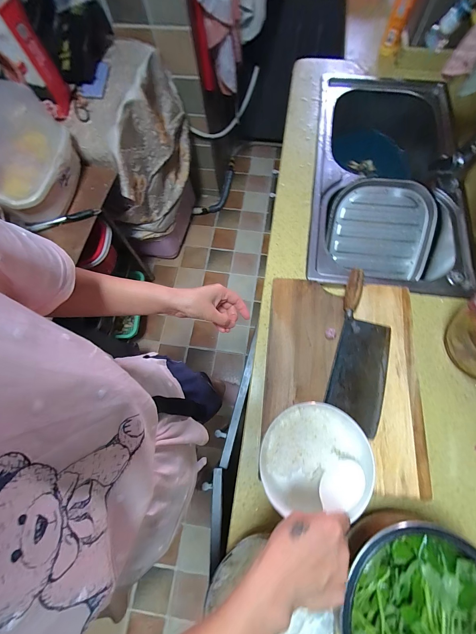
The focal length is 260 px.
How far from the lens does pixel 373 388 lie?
1.627ft

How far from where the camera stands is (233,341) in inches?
57.68

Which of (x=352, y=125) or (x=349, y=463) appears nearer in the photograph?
(x=349, y=463)

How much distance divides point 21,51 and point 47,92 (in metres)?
0.11

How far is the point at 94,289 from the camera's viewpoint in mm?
398

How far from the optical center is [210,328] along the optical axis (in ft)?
4.69

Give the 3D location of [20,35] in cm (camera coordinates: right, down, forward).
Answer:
(-61.0, -79.5, 75.1)

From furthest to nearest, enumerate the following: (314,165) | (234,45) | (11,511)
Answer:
(234,45), (314,165), (11,511)

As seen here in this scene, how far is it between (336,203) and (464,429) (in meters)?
0.61

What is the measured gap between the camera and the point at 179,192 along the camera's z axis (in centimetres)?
131.7

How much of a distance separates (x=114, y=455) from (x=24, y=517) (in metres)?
0.09

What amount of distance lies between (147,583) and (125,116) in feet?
6.05

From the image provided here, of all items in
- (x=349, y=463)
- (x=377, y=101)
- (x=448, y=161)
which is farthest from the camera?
(x=377, y=101)

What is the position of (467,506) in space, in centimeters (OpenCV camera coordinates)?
(41.9, 34.3, 47.0)

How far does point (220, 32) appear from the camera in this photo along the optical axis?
1055mm

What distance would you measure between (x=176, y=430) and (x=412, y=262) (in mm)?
781

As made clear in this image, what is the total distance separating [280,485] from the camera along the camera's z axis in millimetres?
442

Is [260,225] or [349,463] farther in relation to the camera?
[260,225]

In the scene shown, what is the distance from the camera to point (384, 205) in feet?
2.36

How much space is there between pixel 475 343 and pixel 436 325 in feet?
0.44

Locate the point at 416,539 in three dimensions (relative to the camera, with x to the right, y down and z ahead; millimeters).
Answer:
(268, 331, 390)

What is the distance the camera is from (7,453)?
188 mm

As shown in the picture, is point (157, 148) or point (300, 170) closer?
point (300, 170)
